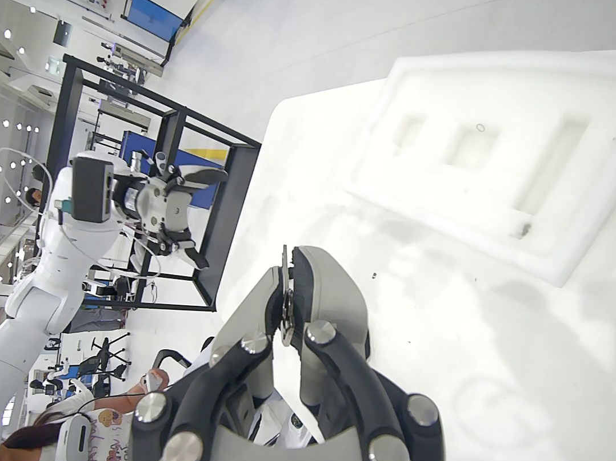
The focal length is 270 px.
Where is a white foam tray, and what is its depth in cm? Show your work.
Position in the image: (515, 154)
Edge pixels: (461, 240), (546, 52)
Apparent size = sqrt((546 - 461)^2 + (240 - 52)^2) = 206 px
Physical size: about 20.0 cm
Distance from the camera = focal length * physical size / apparent size = 270 * 20.0 / 206 = 26.2 cm
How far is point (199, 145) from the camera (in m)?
2.617
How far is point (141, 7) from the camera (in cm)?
357.2
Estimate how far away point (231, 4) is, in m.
2.754
